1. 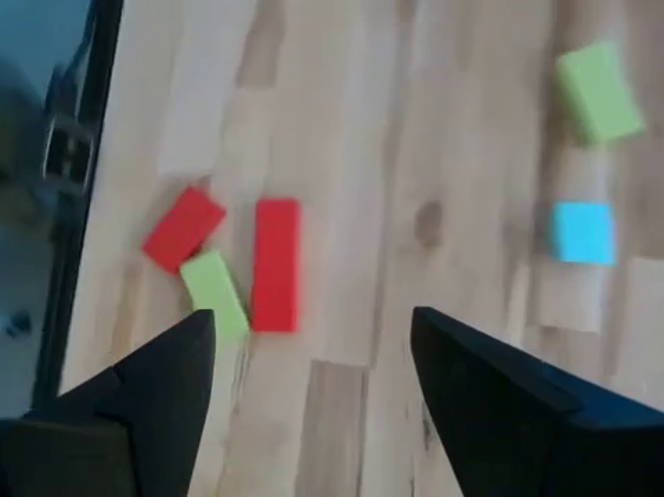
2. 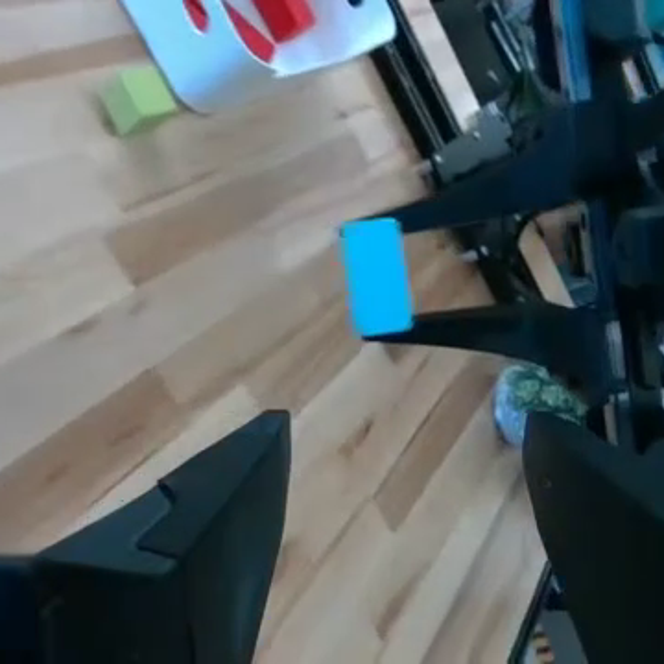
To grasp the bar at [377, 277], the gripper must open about 0.7 in.
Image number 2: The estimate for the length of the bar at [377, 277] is 1.2 in.
